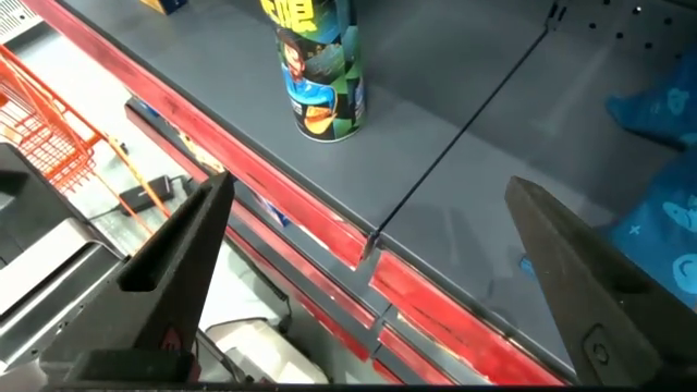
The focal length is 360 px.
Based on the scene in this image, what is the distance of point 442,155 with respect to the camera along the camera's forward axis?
1.049 ft

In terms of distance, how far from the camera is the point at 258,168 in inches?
13.41

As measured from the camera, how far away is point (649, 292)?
0.075 metres

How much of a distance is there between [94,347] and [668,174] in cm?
27.0

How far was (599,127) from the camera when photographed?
0.321 metres

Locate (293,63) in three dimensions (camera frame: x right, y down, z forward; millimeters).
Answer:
(-38, -89, 251)

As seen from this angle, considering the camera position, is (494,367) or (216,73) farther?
(216,73)

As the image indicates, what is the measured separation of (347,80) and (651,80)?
29.0cm

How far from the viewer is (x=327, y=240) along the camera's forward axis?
0.323 meters

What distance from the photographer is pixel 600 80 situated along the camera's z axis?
0.348 m

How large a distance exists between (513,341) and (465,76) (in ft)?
0.814

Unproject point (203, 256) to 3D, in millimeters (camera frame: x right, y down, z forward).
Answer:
(-39, 17, 96)

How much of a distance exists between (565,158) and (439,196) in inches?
4.58

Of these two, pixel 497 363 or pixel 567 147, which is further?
pixel 567 147

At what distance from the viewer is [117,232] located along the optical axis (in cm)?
135.6

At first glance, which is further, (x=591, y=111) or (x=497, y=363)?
(x=591, y=111)

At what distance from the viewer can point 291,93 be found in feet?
0.940

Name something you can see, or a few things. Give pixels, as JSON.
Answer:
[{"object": "orange wire cart", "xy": [45, 120]}]
